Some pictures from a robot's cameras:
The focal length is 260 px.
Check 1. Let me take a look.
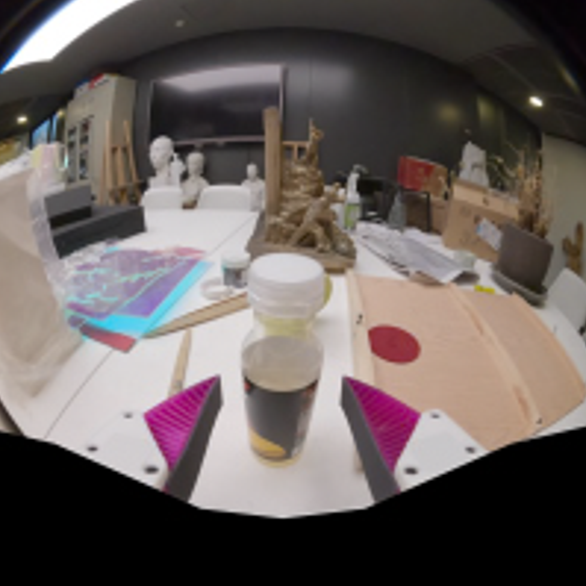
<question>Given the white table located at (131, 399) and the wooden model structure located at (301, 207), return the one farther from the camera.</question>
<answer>Comparing how far the white table located at (131, 399) and the wooden model structure located at (301, 207) are from the camera, the farther is the wooden model structure.</answer>
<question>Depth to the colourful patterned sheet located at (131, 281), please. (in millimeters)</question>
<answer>The colourful patterned sheet located at (131, 281) has a depth from the camera of 419 millimeters.</answer>
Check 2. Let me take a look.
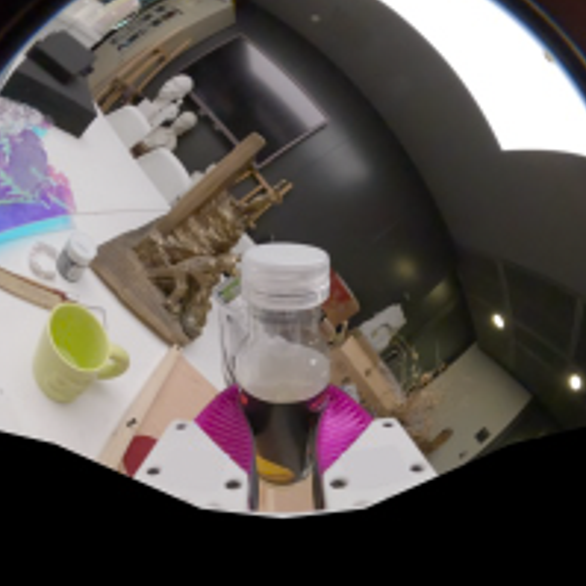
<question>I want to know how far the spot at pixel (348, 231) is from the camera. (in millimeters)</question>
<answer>Seen from the camera, the spot at pixel (348, 231) lies at a depth of 2530 millimeters.</answer>
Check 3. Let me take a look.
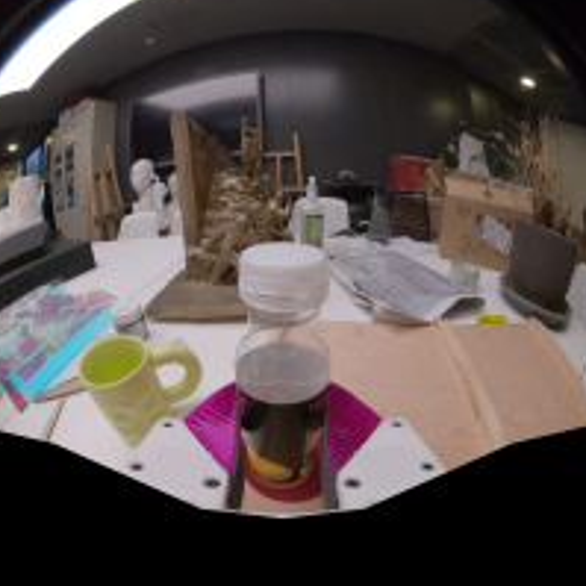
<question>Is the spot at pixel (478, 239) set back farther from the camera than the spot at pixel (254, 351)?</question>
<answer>yes</answer>
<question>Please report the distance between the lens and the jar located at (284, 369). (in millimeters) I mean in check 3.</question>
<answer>The camera sees the jar located at (284, 369) at a depth of 98 millimeters.</answer>
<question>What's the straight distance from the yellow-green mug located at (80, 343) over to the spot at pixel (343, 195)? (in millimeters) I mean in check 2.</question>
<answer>The Euclidean distance from the yellow-green mug located at (80, 343) to the spot at pixel (343, 195) measures 2535 millimeters.</answer>
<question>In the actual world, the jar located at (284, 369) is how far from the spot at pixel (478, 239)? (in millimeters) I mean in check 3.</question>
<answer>Taking depth into account, the jar located at (284, 369) and the spot at pixel (478, 239) are 846 millimeters apart.</answer>
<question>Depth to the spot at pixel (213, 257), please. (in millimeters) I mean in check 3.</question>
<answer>The spot at pixel (213, 257) appears at a camera distance of 496 millimeters.</answer>
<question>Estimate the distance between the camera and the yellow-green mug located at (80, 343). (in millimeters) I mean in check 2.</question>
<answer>As far as I can tell, the yellow-green mug located at (80, 343) is 213 millimeters from the camera.</answer>
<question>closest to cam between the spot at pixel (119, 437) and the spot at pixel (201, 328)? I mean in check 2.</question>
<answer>Looking at the spot at pixel (119, 437) and the spot at pixel (201, 328), what sits nearer the lens is the spot at pixel (119, 437).</answer>
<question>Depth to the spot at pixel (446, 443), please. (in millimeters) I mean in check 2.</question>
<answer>The estimated depth of the spot at pixel (446, 443) from the camera is 2842 millimeters.</answer>
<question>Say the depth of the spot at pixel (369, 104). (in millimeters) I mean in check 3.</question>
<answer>The z-distance from the camera to the spot at pixel (369, 104) is 1841 millimeters.</answer>
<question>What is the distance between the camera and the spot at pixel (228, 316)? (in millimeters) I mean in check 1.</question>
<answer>Along the camera's viewing axis, the spot at pixel (228, 316) is 414 millimeters out.</answer>
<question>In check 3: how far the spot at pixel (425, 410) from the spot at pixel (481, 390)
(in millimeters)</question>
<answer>Between the spot at pixel (425, 410) and the spot at pixel (481, 390), the distance is 82 millimeters.</answer>
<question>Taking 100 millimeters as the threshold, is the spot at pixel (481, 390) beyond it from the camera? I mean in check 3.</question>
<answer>yes</answer>
